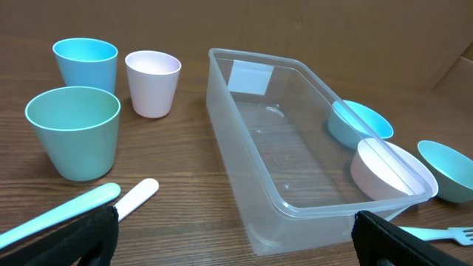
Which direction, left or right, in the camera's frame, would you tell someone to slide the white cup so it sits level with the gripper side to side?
right

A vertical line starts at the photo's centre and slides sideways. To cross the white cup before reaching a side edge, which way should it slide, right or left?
left

